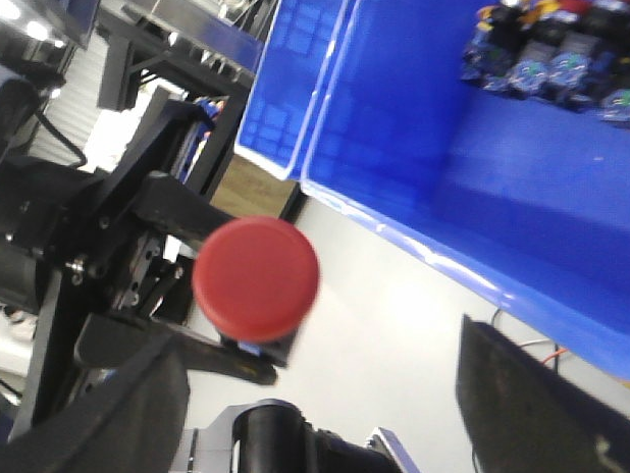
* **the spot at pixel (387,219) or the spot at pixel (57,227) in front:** the spot at pixel (57,227)
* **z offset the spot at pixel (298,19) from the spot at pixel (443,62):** 34.7cm
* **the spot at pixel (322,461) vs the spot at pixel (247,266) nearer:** the spot at pixel (247,266)
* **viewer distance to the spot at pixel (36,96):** 20.3cm
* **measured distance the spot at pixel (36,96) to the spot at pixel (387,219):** 22.6cm
